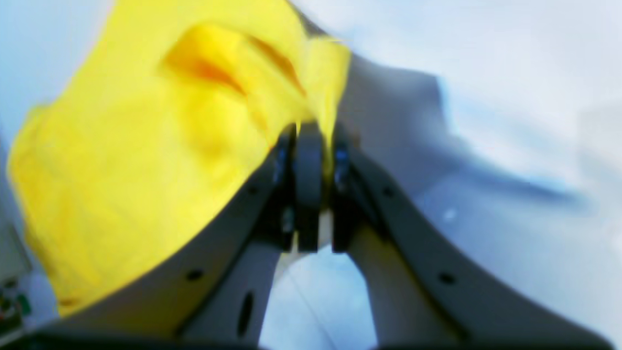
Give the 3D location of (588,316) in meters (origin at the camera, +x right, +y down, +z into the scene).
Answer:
(0.134, 0.069, 0.142)

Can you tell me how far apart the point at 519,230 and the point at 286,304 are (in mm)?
180

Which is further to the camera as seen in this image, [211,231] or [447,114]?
[447,114]

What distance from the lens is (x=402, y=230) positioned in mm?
69

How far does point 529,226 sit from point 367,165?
0.106 meters

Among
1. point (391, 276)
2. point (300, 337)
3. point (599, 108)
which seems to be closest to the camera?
point (391, 276)

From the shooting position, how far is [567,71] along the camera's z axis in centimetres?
12.0

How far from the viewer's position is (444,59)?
5.65 inches

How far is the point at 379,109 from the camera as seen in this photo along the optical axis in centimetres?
16.0

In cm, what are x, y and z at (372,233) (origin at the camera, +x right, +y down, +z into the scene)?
(1.6, 1.5, 7.6)

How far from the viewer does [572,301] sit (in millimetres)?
143

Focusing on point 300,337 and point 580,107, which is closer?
point 580,107

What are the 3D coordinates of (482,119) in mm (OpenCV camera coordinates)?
(83, -27, 142)

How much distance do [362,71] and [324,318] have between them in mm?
181

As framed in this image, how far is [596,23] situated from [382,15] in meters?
0.088

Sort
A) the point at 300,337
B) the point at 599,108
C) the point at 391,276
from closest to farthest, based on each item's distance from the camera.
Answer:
the point at 391,276, the point at 599,108, the point at 300,337

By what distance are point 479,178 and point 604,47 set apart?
0.071 m

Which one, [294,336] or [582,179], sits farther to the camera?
[294,336]

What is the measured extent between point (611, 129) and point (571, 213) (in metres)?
0.040

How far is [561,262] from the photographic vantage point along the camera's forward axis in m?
0.142

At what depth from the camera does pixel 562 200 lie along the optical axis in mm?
135

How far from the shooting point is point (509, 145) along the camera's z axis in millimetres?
140

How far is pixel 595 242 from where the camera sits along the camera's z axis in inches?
5.21
